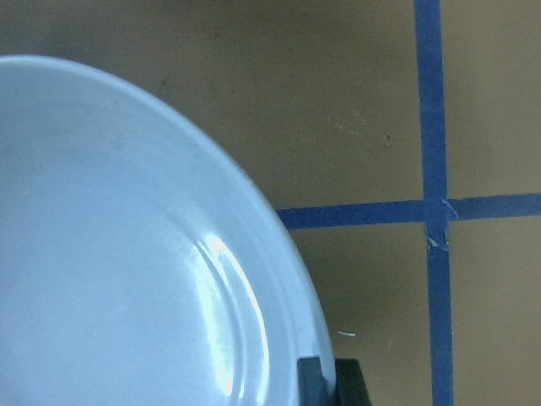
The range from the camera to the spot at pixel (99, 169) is 8.2 inches.
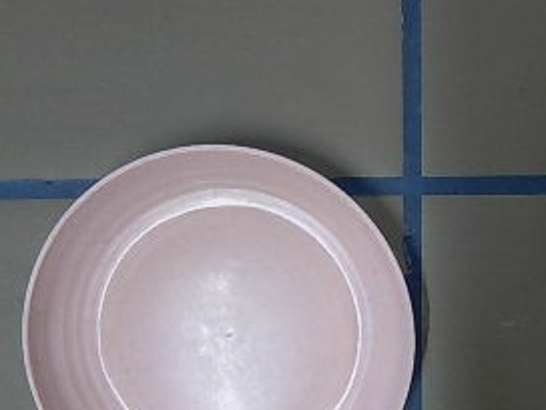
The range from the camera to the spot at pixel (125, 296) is 20.3 inches.
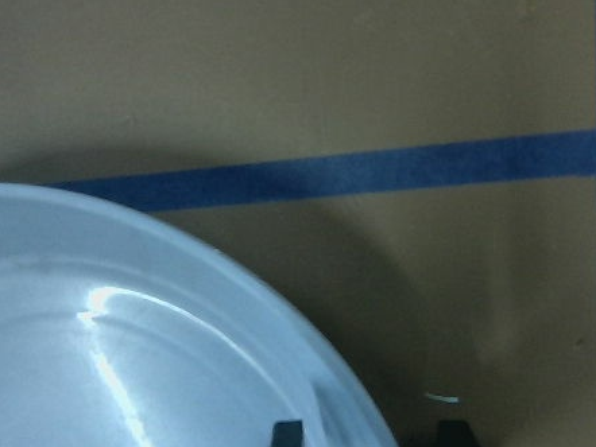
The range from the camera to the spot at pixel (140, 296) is 6.4 inches.
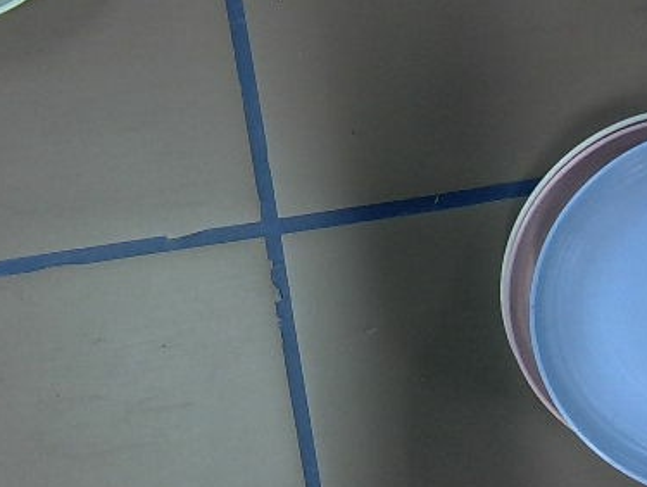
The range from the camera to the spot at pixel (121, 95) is 18.6 inches.
